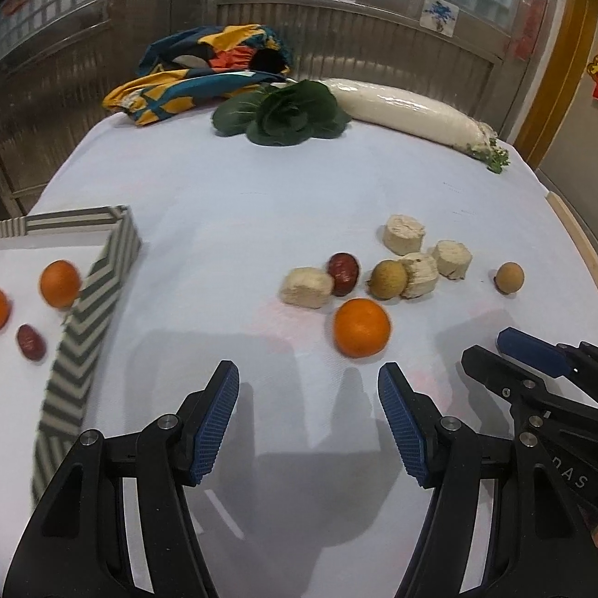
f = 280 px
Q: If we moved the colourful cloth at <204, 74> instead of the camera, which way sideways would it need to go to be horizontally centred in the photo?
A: right
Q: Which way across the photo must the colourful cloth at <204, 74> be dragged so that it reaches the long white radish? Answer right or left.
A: right
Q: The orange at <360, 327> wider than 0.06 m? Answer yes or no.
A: No
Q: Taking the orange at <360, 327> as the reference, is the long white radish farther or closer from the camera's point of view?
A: farther
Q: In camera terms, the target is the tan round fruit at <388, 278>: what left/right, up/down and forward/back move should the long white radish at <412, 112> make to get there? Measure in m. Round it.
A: left 0.11, down 0.26, back 0.16
